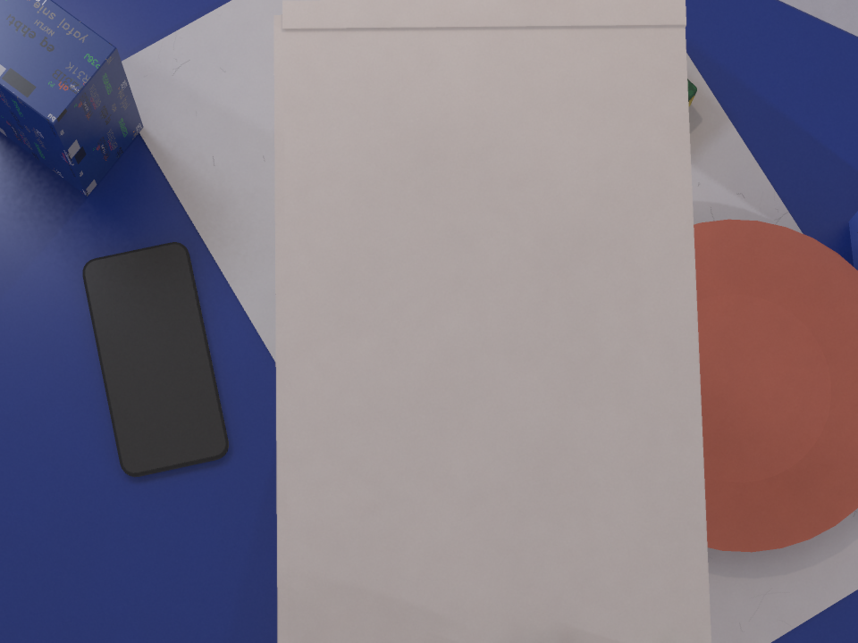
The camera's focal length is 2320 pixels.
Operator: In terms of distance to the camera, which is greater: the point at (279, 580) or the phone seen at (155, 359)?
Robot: I'd go with the phone seen at (155, 359).
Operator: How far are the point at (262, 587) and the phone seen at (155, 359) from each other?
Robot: Straight line: 0.164m.
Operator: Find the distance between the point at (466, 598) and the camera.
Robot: 0.901m from the camera.
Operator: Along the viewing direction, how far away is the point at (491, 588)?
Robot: The depth is 0.902m.
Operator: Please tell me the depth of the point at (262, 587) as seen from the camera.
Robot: It's about 1.494m away.
